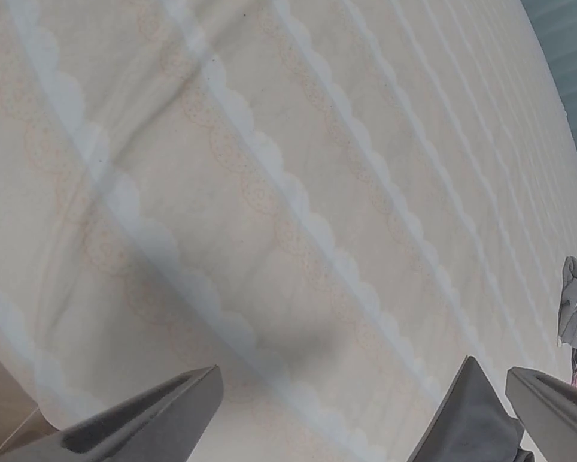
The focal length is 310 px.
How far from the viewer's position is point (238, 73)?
0.565 feet

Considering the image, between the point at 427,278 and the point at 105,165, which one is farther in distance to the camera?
the point at 427,278

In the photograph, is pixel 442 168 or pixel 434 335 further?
pixel 442 168

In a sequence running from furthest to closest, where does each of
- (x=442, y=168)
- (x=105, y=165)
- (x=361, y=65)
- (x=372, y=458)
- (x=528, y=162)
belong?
(x=528, y=162) → (x=442, y=168) → (x=361, y=65) → (x=372, y=458) → (x=105, y=165)

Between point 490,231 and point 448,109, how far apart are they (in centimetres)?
15.1

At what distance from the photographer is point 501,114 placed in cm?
38.2

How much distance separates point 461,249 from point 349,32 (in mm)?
226

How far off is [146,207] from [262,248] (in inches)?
2.44

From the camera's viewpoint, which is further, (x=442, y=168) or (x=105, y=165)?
(x=442, y=168)

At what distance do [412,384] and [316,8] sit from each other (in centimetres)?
30.4

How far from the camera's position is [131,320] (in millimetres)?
134

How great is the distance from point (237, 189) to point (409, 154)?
156 millimetres

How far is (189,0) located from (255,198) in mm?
124

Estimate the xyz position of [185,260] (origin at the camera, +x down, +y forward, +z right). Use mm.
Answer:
(14, 149, -49)

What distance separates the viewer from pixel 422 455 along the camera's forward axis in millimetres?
205

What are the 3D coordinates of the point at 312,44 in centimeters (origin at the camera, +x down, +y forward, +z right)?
(-13.3, 20.3, 1.2)

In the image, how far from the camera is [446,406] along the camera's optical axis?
0.229m

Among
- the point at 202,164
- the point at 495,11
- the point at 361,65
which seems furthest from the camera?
the point at 495,11

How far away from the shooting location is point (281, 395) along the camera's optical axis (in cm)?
16.4

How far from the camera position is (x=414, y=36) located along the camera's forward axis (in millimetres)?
276

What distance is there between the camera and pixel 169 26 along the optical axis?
152mm

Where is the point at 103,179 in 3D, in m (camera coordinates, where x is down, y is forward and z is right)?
(-0.022, 0.133, -0.084)

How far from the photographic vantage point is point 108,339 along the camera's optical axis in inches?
5.03
